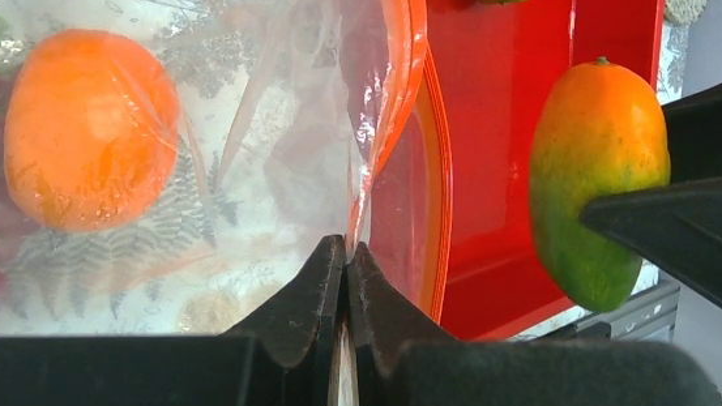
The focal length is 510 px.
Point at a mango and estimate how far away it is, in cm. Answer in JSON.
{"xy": [601, 129], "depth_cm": 21.7}
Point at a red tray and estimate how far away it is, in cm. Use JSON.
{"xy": [596, 5], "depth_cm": 46.4}
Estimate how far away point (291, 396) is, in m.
0.046
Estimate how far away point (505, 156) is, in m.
0.455
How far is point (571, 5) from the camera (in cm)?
47.6
